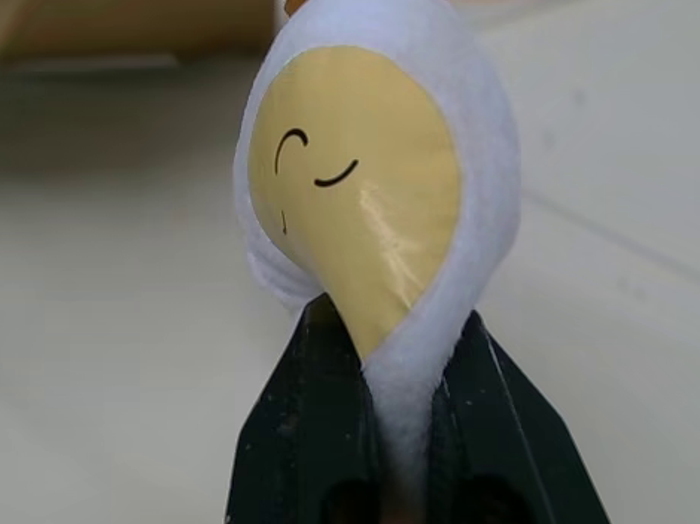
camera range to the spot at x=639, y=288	9in
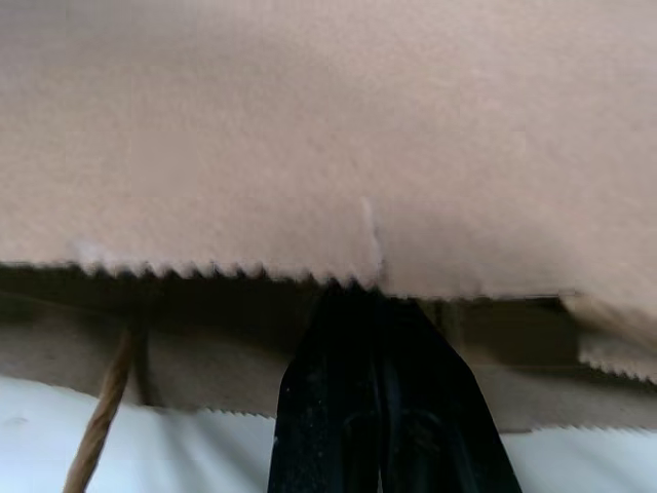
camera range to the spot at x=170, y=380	4in
